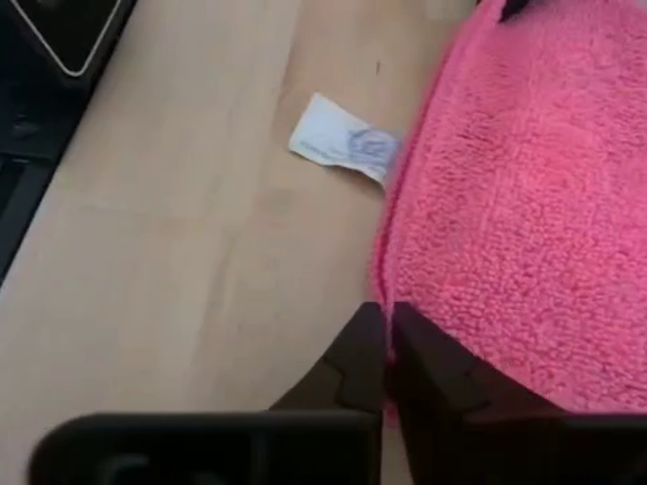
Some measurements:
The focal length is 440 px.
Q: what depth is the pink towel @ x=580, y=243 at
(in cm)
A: Close to 12.0 cm.
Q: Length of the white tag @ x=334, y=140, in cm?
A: I'd put the white tag @ x=334, y=140 at 3.1 cm.
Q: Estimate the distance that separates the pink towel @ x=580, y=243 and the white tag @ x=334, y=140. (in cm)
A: It's about 7.5 cm.
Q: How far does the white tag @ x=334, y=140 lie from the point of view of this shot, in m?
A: Close to 0.129 m.
